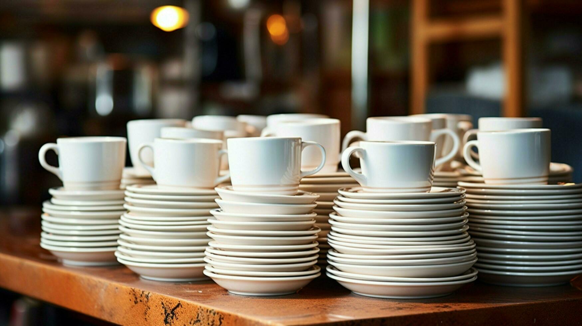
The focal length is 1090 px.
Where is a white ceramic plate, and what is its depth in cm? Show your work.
Position in the image: (400, 287)
Endpoints: (327, 276), (473, 280)
Size in the image = sqrt((473 - 327)^2 + (280 - 276)^2) = 146 px
Real size: about 14.6 cm
Depth = focal length * real size / size in the image = 1090 * 14.6 / 146 = 109.0 cm
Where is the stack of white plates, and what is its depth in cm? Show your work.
Position in the image: (400, 243)
Endpoints: (328, 240), (474, 246)
Size in the image = sqrt((474 - 328)^2 + (246 - 240)^2) = 146 px
Real size: about 14.6 cm
Depth = focal length * real size / size in the image = 1090 * 14.6 / 146 = 109.0 cm
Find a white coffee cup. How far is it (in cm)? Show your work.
Position in the image: (405, 132)
Endpoints: (347, 132), (458, 138)
Size in the image = sqrt((458 - 347)^2 + (138 - 132)^2) = 111 px
Real size: about 12.5 cm
Depth = focal length * real size / size in the image = 1090 * 12.5 / 111 = 122.7 cm
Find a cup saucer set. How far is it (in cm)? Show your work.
Position in the image: (265, 219)
Endpoints: (256, 295), (275, 137)
Size in the image = sqrt((275 - 256)^2 + (295 - 137)^2) = 159 px
Real size: about 16.2 cm
Depth = focal length * real size / size in the image = 1090 * 16.2 / 159 = 111.1 cm
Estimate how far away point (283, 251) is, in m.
1.11
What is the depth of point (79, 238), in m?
1.29
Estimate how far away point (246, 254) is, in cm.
110.7
